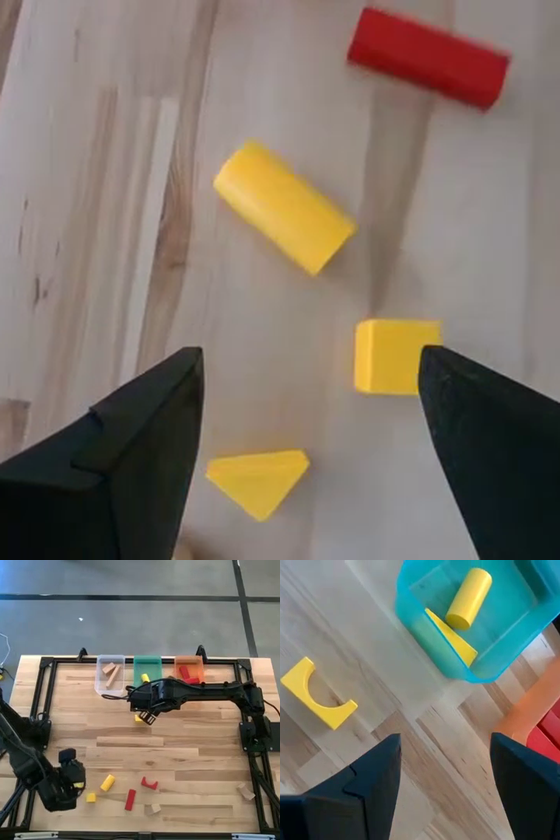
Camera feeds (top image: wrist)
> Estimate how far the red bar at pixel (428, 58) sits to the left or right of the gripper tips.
6.3 centimeters to the right
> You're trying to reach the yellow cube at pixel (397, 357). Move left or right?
right
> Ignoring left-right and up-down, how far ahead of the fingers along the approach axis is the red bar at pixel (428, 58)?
16.5 centimeters
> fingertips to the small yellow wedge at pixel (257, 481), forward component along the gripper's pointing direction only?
6.0 centimeters
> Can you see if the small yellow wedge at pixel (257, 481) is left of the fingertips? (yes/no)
yes
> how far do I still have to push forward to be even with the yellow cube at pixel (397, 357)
8.5 centimeters
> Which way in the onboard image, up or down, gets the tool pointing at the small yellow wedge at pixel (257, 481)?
down
